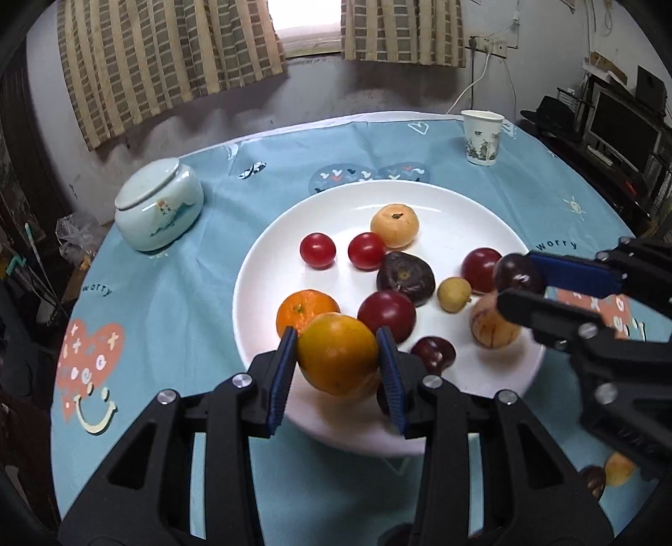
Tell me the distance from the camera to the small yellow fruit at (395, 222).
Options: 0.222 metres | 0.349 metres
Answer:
0.222 metres
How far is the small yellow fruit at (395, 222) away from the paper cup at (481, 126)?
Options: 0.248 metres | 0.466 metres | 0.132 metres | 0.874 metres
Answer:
0.248 metres
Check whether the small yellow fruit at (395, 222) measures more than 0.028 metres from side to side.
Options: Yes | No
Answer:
Yes
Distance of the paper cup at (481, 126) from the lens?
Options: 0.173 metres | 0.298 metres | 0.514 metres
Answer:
0.298 metres
